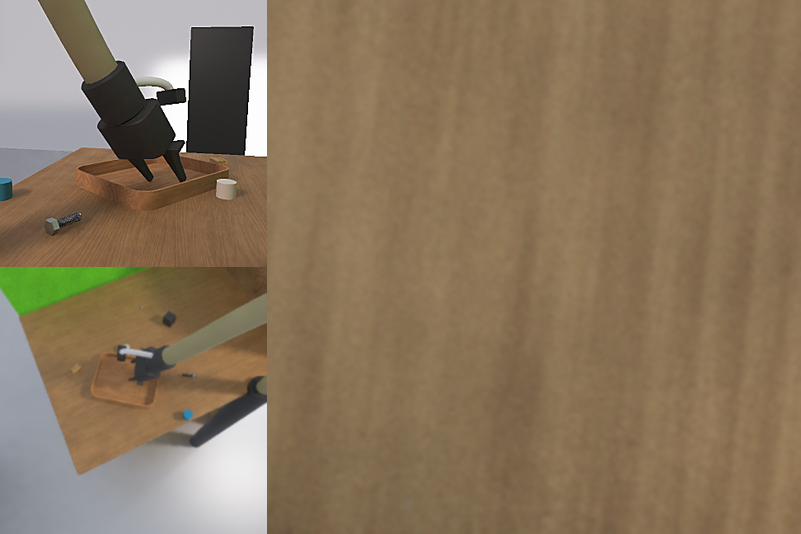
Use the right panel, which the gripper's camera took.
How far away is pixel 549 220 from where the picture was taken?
123mm

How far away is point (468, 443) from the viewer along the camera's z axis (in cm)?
12.2

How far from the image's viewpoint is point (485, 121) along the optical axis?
0.403 feet

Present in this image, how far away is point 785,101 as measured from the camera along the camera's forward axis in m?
0.124
